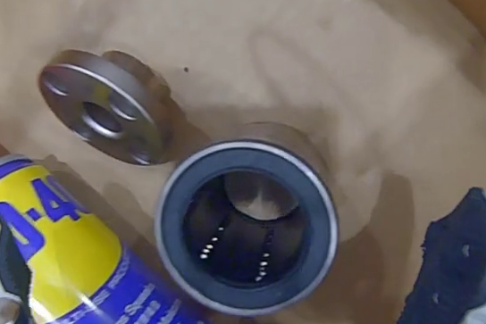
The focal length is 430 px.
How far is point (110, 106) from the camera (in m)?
0.151
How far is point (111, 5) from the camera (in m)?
0.178
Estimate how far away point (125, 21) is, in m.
0.178
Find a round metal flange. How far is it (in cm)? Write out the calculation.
Position in the image: (108, 97)
Endpoints: (47, 64), (171, 135)
Apparent size = √((171 − 47)² + (135 − 64)²) = 143 px
Physical size ≈ 4.9 cm
Depth = focal length × physical size ÷ apparent size = 430 × 4.9 ÷ 143 = 14.7 cm
